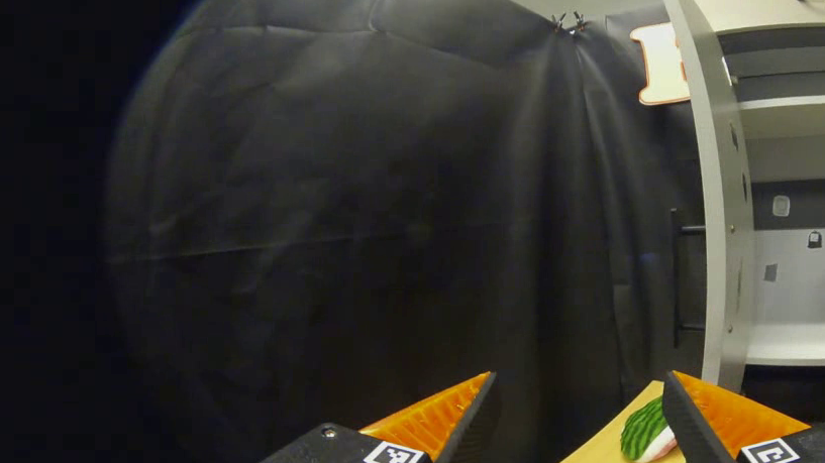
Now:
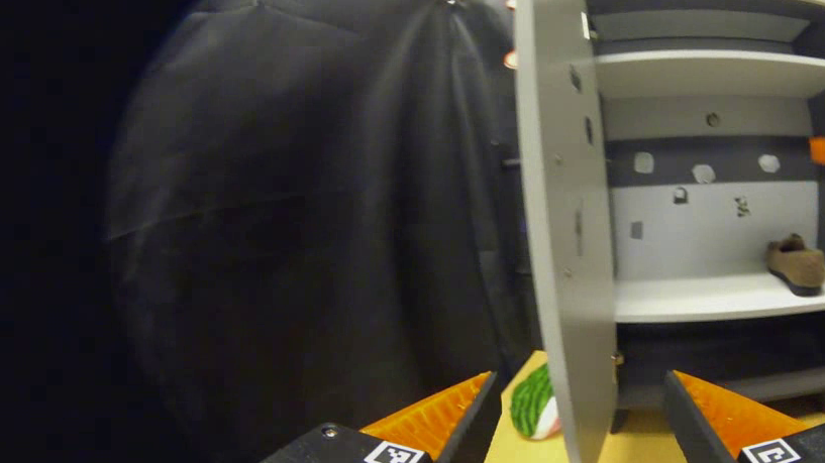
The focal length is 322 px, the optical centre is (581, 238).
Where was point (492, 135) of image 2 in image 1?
[630, 172]
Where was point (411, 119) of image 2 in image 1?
[553, 154]
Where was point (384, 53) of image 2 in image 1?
[520, 89]
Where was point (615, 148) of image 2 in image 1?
[757, 191]
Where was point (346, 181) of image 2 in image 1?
[494, 214]
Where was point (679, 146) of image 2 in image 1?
[815, 189]
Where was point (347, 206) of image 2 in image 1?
[495, 238]
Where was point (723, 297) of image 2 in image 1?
out of view
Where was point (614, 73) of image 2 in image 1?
[755, 116]
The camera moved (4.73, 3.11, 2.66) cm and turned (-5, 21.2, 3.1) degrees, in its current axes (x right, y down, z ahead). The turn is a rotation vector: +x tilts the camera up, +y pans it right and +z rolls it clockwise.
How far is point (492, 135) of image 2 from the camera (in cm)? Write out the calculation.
Same point in image 1: (630, 172)
Lens distortion: too large to triangulate
Depth ≈ 77.7 cm
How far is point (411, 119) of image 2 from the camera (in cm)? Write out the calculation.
Same point in image 1: (553, 154)
Lens distortion: too large to triangulate
Depth ≈ 61.0 cm
